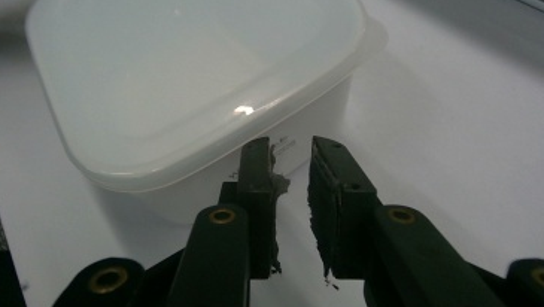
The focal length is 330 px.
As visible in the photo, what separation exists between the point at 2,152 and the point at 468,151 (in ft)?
0.818

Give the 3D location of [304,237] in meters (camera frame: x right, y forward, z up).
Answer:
(0.014, 0.144, -0.037)

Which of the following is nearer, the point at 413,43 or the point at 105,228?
the point at 105,228

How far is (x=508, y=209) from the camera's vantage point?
0.140 metres

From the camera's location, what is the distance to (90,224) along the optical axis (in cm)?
15.7

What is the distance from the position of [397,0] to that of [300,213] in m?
0.152

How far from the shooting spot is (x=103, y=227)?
0.156 m

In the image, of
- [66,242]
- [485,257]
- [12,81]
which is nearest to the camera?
[485,257]

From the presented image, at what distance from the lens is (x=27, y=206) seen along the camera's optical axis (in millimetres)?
165

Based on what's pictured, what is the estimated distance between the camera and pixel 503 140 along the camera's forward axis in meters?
0.154

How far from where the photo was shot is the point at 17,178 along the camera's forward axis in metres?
0.173

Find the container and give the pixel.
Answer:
(194, 72)

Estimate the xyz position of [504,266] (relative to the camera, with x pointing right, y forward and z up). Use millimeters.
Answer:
(91, 130, -44)

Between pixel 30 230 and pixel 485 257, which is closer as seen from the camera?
pixel 485 257

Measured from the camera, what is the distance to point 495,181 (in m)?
0.146

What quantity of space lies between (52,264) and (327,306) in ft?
0.415

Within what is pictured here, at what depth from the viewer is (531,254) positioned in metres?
0.130
